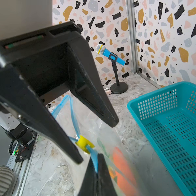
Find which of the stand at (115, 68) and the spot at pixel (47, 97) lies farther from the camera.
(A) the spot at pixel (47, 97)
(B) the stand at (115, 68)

B

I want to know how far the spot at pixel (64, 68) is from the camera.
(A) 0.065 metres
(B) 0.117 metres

B

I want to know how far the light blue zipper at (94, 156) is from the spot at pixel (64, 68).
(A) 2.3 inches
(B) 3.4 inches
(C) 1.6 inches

B

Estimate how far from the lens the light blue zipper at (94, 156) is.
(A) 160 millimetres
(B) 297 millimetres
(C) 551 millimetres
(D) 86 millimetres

D

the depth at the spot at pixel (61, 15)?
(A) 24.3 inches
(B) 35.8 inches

A

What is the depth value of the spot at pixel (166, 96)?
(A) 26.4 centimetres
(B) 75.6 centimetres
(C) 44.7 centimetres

C

